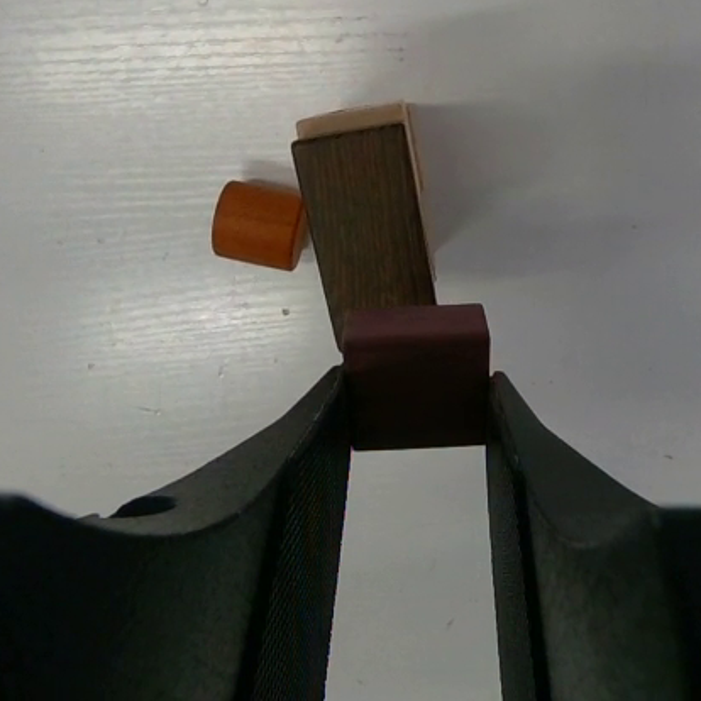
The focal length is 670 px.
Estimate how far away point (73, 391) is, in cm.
28.6
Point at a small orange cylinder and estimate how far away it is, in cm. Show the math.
Location: (259, 226)
Edge pixels: (253, 262), (269, 183)
Size in pixels = sqrt((269 - 253)^2 + (262 - 183)^2) = 81 px
True size: about 3.0 cm
Distance from the camera = focal length * true size / size in pixels = 670 * 3.0 / 81 = 24.8 cm
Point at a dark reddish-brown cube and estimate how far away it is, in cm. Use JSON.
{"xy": [415, 376], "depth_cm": 13.3}
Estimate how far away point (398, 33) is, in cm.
24.5
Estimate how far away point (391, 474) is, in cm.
8.6
